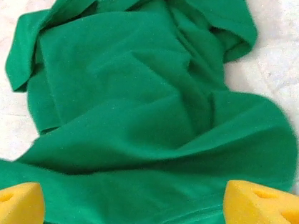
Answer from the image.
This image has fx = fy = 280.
Q1. Please tell me the depth of the t-shirt at (139, 112) as seen from the camera. [millimeters] Just the number.
A1. 183

Q2. Point (210, 158) is how far from the camera in millimeters? Just the number.
A2. 177

Q3. I want to know how far point (106, 31) is from the camera. [millimeters] Just the number.
A3. 271

